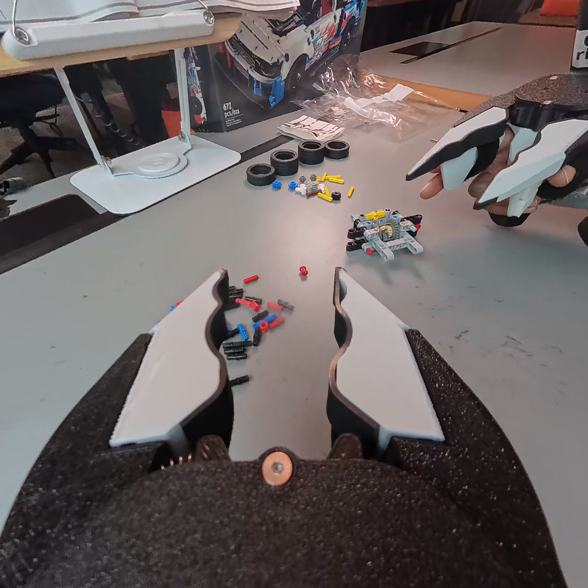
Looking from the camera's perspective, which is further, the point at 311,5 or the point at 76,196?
the point at 311,5

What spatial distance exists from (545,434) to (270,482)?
0.228 meters

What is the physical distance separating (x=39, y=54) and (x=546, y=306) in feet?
1.714

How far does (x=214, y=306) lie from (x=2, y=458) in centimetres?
20.0

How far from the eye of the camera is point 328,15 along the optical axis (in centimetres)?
52.0

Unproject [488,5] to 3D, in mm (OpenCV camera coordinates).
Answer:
(1715, -2542, 2441)

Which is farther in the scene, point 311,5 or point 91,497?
point 311,5

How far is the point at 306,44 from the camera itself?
1.716ft

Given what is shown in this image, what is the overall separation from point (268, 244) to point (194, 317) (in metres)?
0.220

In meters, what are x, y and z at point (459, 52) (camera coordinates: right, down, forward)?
(0.498, -0.727, 0.828)

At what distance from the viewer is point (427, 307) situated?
25.0 cm

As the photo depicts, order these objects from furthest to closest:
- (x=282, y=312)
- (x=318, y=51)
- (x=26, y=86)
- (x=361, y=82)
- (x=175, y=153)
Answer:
(x=26, y=86) > (x=361, y=82) > (x=318, y=51) > (x=175, y=153) > (x=282, y=312)

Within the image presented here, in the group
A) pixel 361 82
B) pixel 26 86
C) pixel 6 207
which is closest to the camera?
pixel 6 207

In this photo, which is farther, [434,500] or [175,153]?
[175,153]

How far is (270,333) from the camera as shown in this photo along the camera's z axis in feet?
0.755

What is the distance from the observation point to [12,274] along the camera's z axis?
0.271m

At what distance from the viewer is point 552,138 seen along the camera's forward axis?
204 millimetres

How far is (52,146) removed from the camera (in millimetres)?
1744

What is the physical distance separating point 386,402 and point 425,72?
0.883 meters

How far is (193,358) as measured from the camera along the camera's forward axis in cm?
8.0

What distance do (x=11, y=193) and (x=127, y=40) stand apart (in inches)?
10.95

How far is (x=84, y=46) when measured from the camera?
25.8 centimetres

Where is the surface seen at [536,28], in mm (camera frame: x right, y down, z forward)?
(976, -1067, 1118)
